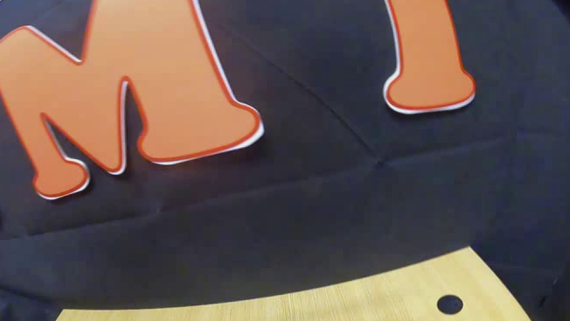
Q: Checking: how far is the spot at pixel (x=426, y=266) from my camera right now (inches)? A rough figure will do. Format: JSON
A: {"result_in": 21}
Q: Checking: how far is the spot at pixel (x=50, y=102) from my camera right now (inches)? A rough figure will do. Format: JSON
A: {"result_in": 10}
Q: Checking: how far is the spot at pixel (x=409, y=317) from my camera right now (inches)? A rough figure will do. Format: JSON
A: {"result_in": 16}
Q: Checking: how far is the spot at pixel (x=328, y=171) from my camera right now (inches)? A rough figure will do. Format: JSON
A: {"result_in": 14}
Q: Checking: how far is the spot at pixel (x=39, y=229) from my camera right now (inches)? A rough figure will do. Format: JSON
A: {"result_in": 13}
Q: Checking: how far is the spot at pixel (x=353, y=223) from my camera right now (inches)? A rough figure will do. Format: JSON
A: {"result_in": 17}
